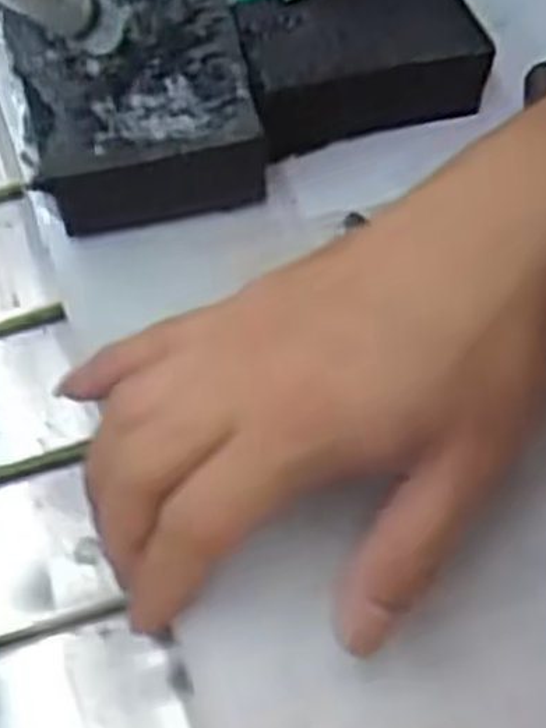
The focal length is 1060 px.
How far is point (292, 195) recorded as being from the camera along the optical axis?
407 mm

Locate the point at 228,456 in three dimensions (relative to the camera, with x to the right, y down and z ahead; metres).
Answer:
(-0.013, 0.026, 0.298)

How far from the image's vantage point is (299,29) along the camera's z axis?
40.6 cm

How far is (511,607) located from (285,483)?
9.5 centimetres

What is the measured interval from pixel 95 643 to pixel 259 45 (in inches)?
8.70

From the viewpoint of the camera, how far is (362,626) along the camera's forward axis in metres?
0.302

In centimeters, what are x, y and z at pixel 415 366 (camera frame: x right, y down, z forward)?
(3.8, 0.1, 28.7)

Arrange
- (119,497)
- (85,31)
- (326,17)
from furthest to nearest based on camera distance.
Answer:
(326,17), (85,31), (119,497)

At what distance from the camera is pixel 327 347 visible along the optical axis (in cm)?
29.3

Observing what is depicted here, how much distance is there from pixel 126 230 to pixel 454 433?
0.160 m

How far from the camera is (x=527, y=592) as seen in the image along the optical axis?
0.337 meters

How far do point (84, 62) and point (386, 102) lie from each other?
0.109 meters

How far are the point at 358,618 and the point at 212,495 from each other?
56 millimetres

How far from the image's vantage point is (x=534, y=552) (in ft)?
1.127

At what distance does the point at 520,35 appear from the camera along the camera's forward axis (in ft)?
1.569

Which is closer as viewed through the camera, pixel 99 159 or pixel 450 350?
pixel 450 350

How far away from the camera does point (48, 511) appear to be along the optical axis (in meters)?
0.399

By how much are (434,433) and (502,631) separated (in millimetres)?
82

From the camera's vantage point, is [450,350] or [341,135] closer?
[450,350]

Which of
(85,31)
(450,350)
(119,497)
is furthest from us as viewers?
(85,31)

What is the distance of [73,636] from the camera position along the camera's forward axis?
377mm

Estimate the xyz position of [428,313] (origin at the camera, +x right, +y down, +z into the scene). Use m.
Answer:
(0.041, -0.013, 0.290)

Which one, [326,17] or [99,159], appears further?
[326,17]
